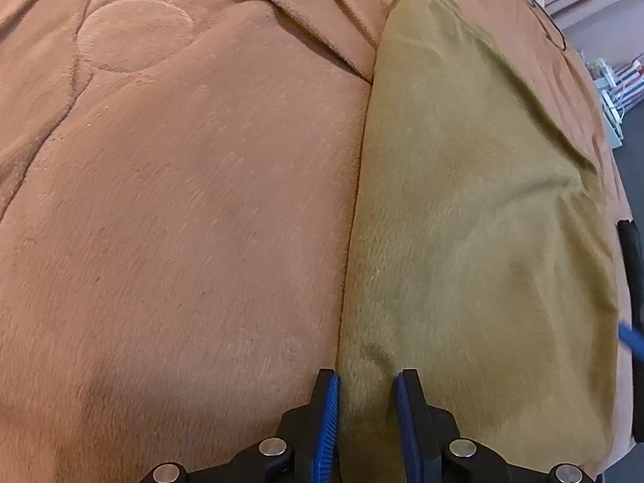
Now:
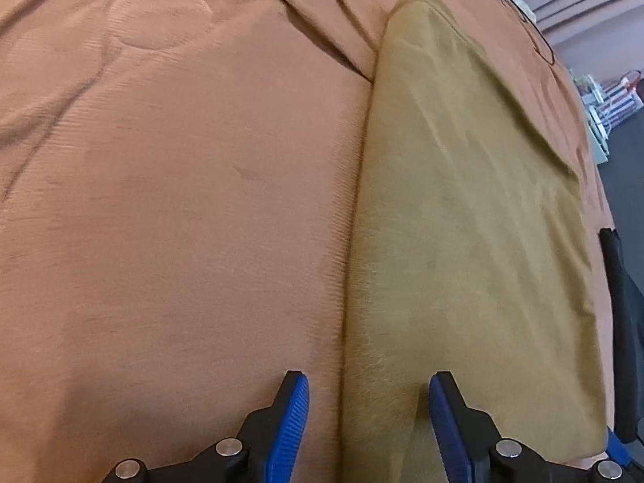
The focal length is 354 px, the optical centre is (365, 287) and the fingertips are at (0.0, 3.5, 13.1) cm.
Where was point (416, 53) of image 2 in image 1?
[417, 48]
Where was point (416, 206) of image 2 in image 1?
[418, 210]
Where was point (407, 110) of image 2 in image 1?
[408, 110]
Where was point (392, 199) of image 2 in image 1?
[392, 206]
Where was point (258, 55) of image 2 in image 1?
[242, 66]
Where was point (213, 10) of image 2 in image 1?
[194, 19]
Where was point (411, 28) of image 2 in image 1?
[411, 21]
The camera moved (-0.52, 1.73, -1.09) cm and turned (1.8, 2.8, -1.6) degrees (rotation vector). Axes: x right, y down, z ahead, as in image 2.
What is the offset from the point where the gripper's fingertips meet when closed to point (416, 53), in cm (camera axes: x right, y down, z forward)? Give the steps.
Match in image 1: (417, 48)
Lens distortion: too large to triangulate
Estimated depth: about 18.7 cm
Right of the camera: about 3.2 cm
Down from the camera: about -14.8 cm
Offset = (right, down, depth) - fingertips = (3.2, -14.8, 18.7) - (0.0, 3.5, 13.1) = (3.2, -18.3, 5.6) cm
Between the fingers? no
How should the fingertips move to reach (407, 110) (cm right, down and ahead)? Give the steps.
Match in image 1: (408, 110)
Lens distortion: too large to triangulate
Estimated depth: about 16.8 cm
Right of the camera: about 2.2 cm
Down from the camera: about -9.3 cm
Offset = (right, down, depth) - fingertips = (2.2, -9.3, 16.8) - (0.0, 3.5, 13.1) = (2.2, -12.8, 3.7) cm
Between the fingers? no
